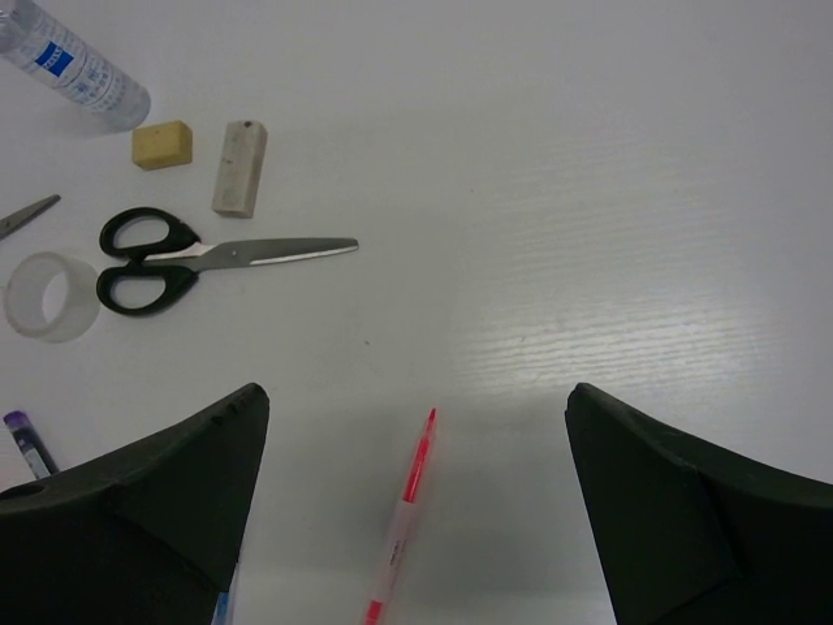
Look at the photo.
The approach-axis offset between the TCP and the purple pen at <27, 439> is 62 millimetres.
Projected onto the approach axis, the distance from the fingertips to the red pen at <406, 508> comes to 13 millimetres.
The remaining forward travel before the fingers are even with the beige eraser at <165, 143> is 192 millimetres.
To line the gripper up with the purple pen at <27, 439>, it needs to move 226 millimetres left.
